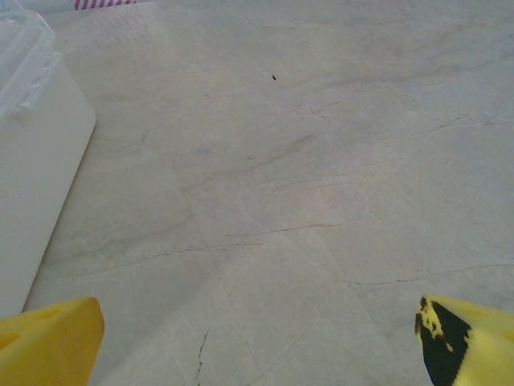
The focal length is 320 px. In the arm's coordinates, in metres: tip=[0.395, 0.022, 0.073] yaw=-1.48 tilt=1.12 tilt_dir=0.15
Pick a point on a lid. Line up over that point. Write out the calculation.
Lid: pixel (26, 35)
Going straight down, the gripper lands at: (273, 354)
Offset right in the image ≈ -0.132 m
Offset up in the image ≈ 0.157 m
Image right, in the arm's axes = (cos(yaw), sin(yaw)) = (cos(-1.48), sin(-1.48)) = (0.091, -0.996)
Image up, in the arm's axes = (-sin(yaw), cos(yaw)) = (0.996, 0.091)
Move = offset right × image right + offset up × image up = -0.132 × (0.091, -0.996) + 0.157 × (0.996, 0.091) = (0.144, 0.146) m
Goal = tip + move = (0.395, 0.022) + (0.144, 0.146) = (0.539, 0.168) m
Length of the move = √(0.144² + 0.146²) = 0.205 m
Lined up before the move (within 0.02 m)? 0.205 ≥ 0.02, so no
